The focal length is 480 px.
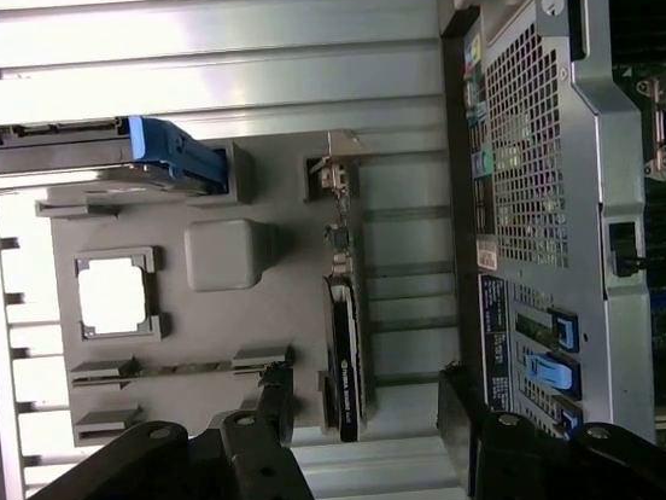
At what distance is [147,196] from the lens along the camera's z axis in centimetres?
28.7

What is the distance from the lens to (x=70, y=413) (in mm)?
343

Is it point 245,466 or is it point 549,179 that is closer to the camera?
point 245,466

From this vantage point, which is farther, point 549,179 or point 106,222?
point 106,222

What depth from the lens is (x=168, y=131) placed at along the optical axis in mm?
190

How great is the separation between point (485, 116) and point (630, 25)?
12.8cm

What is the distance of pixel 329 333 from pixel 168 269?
0.135 metres

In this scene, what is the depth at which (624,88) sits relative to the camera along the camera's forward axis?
31.4 cm

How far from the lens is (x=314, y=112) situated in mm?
336

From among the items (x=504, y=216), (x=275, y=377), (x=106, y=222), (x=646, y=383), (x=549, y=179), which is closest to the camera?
(x=275, y=377)

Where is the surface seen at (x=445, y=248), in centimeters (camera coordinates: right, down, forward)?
(8.1, -0.1, 34.0)

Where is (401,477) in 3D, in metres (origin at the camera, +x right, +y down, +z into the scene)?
(0.050, 0.168, 0.351)

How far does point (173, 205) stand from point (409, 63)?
7.66 inches

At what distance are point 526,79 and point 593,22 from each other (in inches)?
1.73

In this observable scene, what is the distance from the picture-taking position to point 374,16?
1.084 ft

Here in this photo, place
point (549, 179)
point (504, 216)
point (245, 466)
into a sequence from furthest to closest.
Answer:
1. point (504, 216)
2. point (549, 179)
3. point (245, 466)

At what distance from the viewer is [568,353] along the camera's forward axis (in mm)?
205

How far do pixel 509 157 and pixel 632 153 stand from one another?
8.9 centimetres

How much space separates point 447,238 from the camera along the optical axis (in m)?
0.339

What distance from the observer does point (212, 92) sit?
336 mm

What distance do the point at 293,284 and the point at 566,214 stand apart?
0.635 feet

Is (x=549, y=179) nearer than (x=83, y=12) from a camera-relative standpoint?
Yes

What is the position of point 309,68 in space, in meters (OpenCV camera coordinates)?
(-0.017, -0.129, 0.334)
